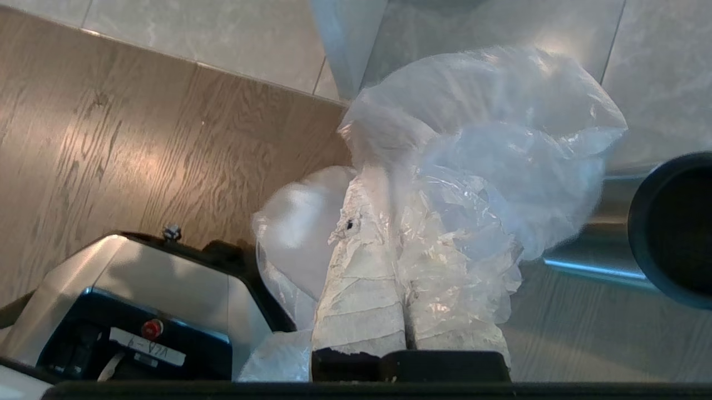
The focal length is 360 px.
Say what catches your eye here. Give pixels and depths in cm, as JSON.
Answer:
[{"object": "steel bin", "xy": [667, 228], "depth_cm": 51.3}]

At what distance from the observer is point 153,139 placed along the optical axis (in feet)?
2.802

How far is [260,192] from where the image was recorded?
0.829 metres

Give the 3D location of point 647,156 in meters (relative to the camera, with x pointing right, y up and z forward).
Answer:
(0.648, 0.101, 0.783)

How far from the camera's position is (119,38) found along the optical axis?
2.876ft

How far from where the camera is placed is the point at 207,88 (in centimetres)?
85.3

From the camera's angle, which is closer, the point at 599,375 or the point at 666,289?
the point at 666,289

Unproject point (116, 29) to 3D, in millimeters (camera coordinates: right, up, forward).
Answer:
(-595, 430, 878)

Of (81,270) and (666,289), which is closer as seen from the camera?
(666,289)

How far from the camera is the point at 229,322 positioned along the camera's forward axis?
1.836 feet

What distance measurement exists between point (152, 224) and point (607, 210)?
922 mm

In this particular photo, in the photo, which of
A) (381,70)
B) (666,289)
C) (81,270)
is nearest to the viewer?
(666,289)

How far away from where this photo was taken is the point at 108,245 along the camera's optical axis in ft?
1.907

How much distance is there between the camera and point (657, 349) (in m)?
0.767

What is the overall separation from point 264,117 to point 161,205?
32.2 cm

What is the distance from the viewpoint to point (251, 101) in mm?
844

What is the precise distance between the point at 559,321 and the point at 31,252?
124.1 centimetres

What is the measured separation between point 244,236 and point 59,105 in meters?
0.576
